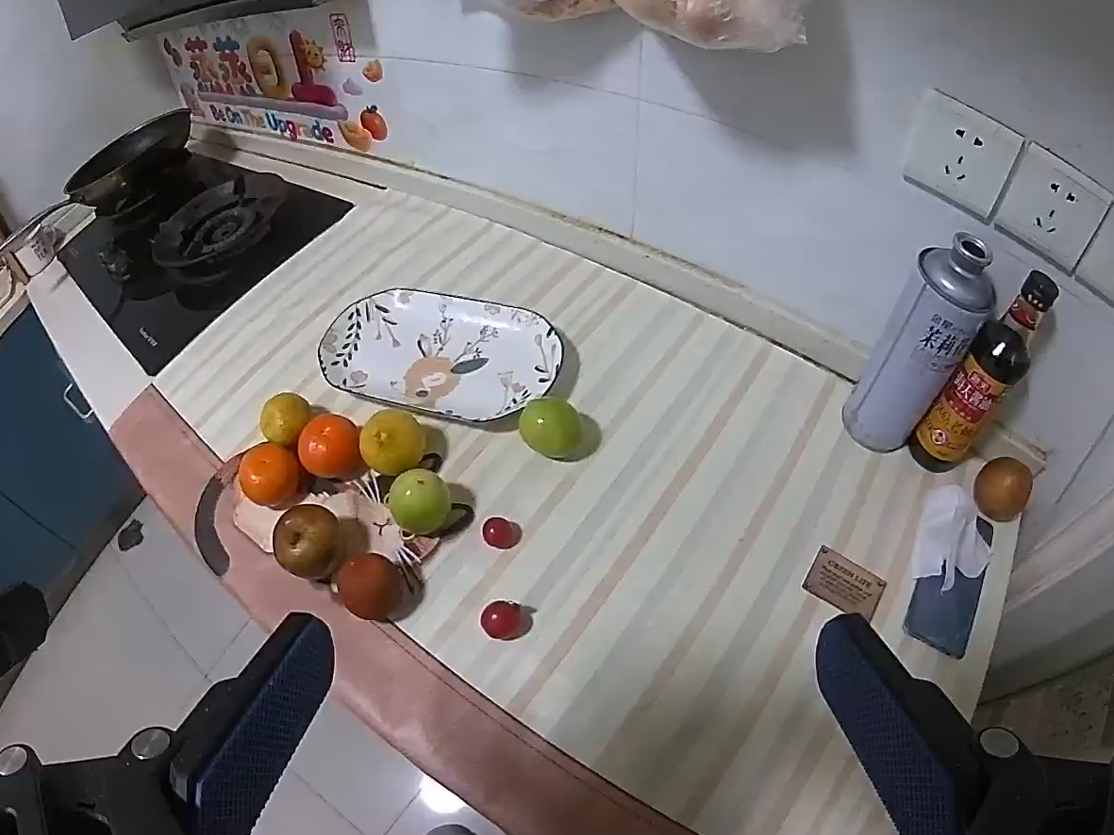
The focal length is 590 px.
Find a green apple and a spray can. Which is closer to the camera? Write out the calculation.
Green apple: at (418, 501), depth ≈ 47.4 cm
Spray can: at (947, 297), depth ≈ 38.2 cm
Comparison: 38.2 < 47.4
Answer: spray can
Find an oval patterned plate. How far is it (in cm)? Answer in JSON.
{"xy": [455, 357], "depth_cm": 61.0}
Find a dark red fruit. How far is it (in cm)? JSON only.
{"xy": [502, 616], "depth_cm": 44.5}
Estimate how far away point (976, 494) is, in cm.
50.7
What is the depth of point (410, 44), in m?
0.581
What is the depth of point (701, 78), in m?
0.445
